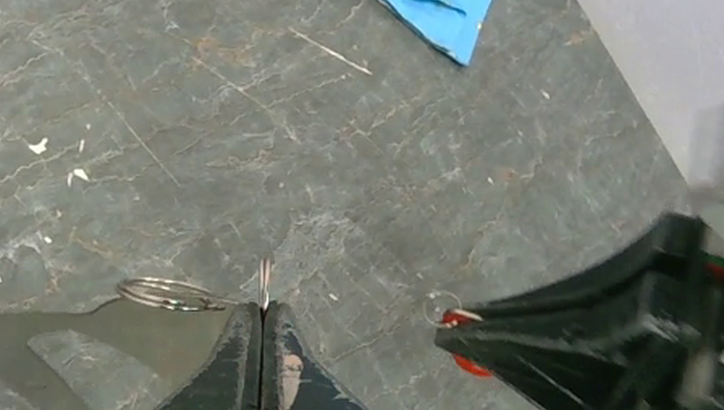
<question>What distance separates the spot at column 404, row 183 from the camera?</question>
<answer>The range from the camera to the spot at column 404, row 183 is 488 millimetres.</answer>
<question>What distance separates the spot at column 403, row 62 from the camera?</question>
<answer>The range from the camera to the spot at column 403, row 62 is 547 millimetres.</answer>
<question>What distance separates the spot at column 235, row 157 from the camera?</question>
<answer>The range from the camera to the spot at column 235, row 157 is 413 millimetres.</answer>
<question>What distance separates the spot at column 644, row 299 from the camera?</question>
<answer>The range from the camera to the spot at column 644, row 299 is 252 millimetres.</answer>
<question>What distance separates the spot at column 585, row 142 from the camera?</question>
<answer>The range from the camera to the spot at column 585, row 142 is 650 millimetres.</answer>
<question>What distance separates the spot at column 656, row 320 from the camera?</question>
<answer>The range from the camera to the spot at column 656, row 320 is 242 millimetres.</answer>
